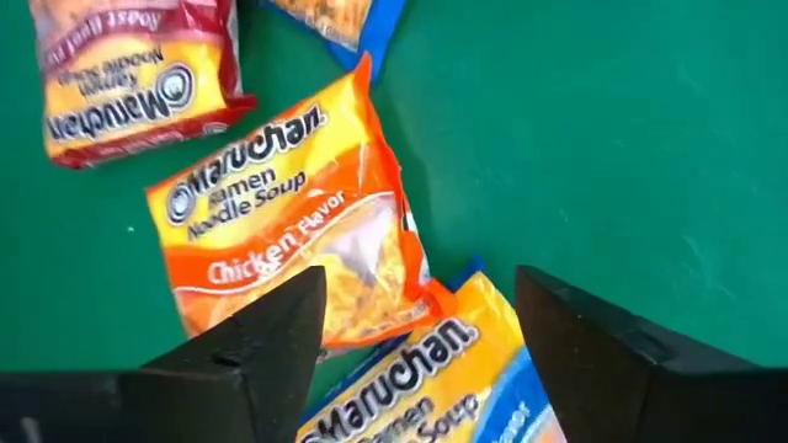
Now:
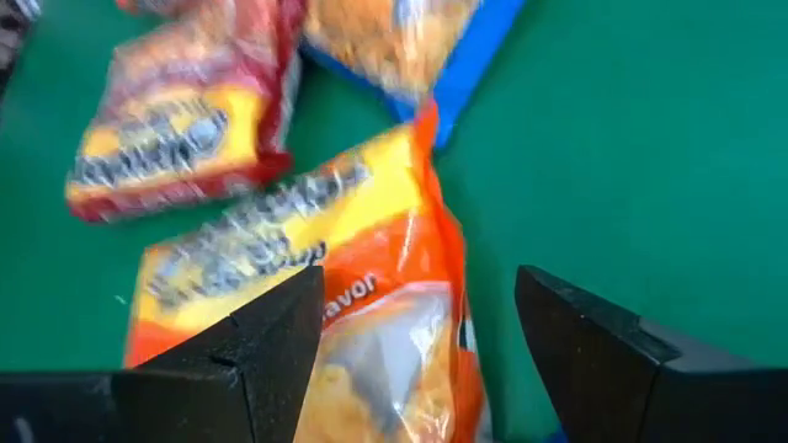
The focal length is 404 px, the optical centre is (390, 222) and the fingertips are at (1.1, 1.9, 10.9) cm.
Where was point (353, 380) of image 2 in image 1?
[343, 260]
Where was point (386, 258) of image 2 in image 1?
[349, 179]
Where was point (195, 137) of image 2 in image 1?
[163, 89]
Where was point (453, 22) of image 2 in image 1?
out of view
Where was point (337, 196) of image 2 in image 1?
[305, 135]
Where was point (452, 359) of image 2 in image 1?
[400, 238]
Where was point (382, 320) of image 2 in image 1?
[353, 222]
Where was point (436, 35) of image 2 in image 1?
out of view
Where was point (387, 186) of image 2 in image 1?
[341, 126]
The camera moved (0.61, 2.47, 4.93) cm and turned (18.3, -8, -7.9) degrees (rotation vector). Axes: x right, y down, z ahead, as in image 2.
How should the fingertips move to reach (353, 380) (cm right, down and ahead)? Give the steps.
Same point in image 1: (343, 260)
Lens distortion: small
Without the rotation = (343, 260) rotated by (-18.3, 8, 7.9) degrees = (384, 394)
Parallax in x = 384 - 353 = 31 px
Pixels from centre = 384 - 390 = -6 px
Depth = (focal length * move right - pixels from centre * move ahead) / parallax = (404 * 0.61 - (-6) * 4.93) / 31 = (246.44 - (-29.58)) / 31 = 276.02 / 31 = 8.9 cm
Right of the camera = (x - centre x) * depth / focal length = (353 - 390) * 8.9 / 404 = -0.8 cm
Down from the camera = (y - centre y) * depth / focal length = (380 - 222) * 8.9 / 404 = 3.5 cm
From the fingertips = (right, down, depth) - fingertips = (-0.8, 3.5, 8.9) - (1.1, 1.9, 10.9) = (-1.9, 1.6, -2.0) cm
Is that point where the fingertips would close? yes
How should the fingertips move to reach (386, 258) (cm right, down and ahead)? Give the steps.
Same point in image 1: (349, 179)
Lens distortion: small
Without the rotation = (349, 179) rotated by (-18.3, 8, 7.9) degrees = (403, 308)
Parallax in y = 308 - 258 = 50 px
Pixels from centre = 308 - 222 = 86 px
Depth = (focal length * move down - pixels from centre * move ahead) / parallax = (404 * 2.47 - 86 * 4.93) / 50 = (997.88 - 423.98) / 50 = 573.9 / 50 = 11.5 cm
Right of the camera = (x - centre x) * depth / focal length = (386 - 390) * 11.5 / 404 = -0.1 cm
Down from the camera = (y - centre y) * depth / focal length = (258 - 222) * 11.5 / 404 = 1.0 cm
From the fingertips = (right, down, depth) - fingertips = (-0.1, 1.0, 11.5) - (1.1, 1.9, 10.9) = (-1.2, -0.9, 0.6) cm
Is that point where the fingertips would close? maybe
